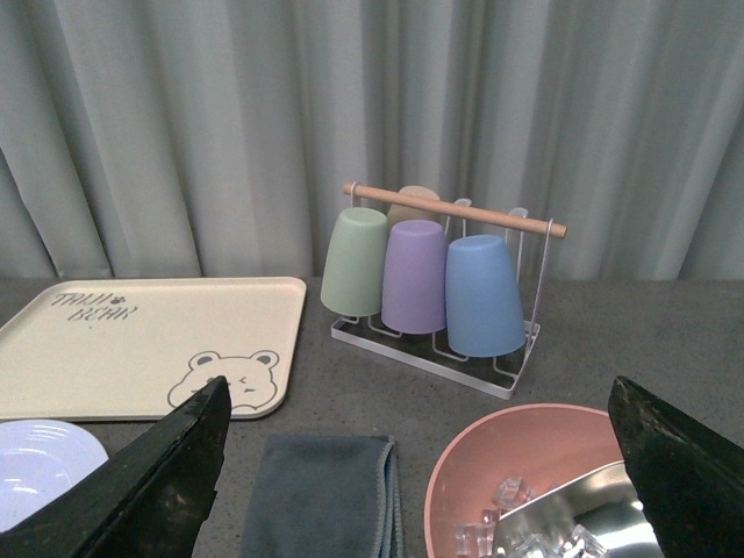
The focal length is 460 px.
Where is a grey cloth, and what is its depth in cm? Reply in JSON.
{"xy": [320, 494], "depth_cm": 38.8}
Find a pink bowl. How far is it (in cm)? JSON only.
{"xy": [527, 473], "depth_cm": 35.7}
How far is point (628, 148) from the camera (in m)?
0.627
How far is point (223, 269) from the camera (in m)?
0.723
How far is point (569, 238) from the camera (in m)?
0.706
